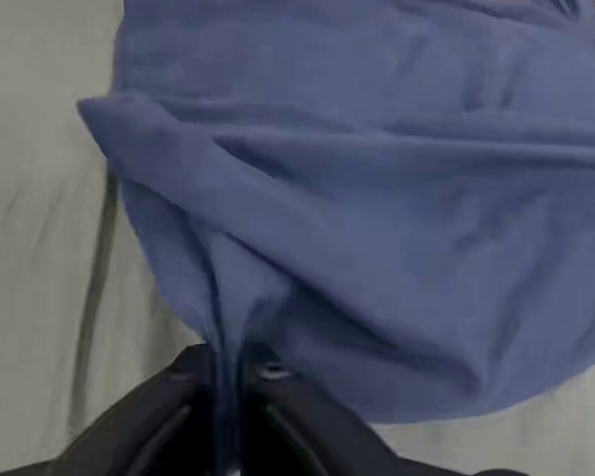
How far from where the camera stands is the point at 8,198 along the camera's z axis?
0.157 m

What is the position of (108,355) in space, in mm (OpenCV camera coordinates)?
(-76, 51, 142)

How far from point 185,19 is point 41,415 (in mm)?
247

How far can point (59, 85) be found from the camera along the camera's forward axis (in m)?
0.188

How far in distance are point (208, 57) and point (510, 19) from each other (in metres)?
0.287

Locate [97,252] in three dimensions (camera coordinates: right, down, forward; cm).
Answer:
(-8.9, 0.8, 15.7)

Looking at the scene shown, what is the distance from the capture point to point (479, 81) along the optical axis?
0.239m

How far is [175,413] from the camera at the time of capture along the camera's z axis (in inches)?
3.04

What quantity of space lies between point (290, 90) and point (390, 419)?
6.84 inches

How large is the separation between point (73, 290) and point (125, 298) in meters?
0.025

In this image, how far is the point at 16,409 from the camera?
12.4cm

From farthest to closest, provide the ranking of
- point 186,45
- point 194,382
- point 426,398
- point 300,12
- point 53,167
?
point 300,12
point 186,45
point 53,167
point 426,398
point 194,382

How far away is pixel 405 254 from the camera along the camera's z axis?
16.3 centimetres

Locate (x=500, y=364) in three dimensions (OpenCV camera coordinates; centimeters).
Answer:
(9.3, 5.8, 15.7)

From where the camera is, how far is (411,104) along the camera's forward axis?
8.58 inches

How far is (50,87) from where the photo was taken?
18.7 centimetres

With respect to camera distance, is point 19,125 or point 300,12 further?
point 300,12

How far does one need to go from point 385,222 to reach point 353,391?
0.073 metres

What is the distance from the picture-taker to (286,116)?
0.634 ft

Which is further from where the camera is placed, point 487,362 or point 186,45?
point 186,45

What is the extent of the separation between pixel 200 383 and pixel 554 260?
0.618 feet

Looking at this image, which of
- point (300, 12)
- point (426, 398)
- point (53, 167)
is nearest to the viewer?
point (426, 398)

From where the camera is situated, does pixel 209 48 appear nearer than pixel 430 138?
No
